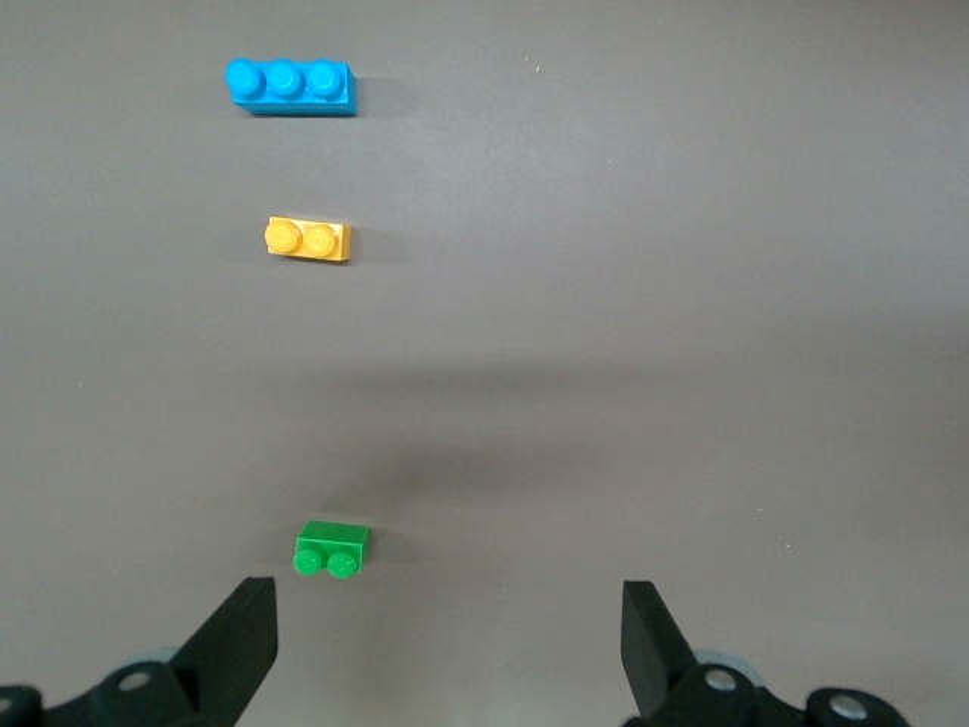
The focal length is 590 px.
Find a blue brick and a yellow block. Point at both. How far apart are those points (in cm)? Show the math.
Blue brick: pixel (280, 87), depth ≈ 45.7 cm
Yellow block: pixel (294, 238), depth ≈ 48.6 cm
Offset in the image plane ≈ 11.3 cm
Depth offset = 48.6 - 45.7 = 2.9 cm
Straight-line distance = √(offset in the image plane² + depth offset²) = √(11.3² + 2.9²) = 11.7 cm
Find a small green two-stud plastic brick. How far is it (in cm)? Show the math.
Location: (335, 546)
Edge pixels: (296, 546), (365, 553)
Apparent size = √((365 - 296)² + (553 - 546)²) = 69 px
Actual size ≈ 6.6 cm
Distance = focal length × actual size / apparent size = 590 × 6.6 / 69 = 56.4 cm
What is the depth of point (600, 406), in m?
0.57
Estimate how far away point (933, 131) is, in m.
0.53
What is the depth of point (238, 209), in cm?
52.6
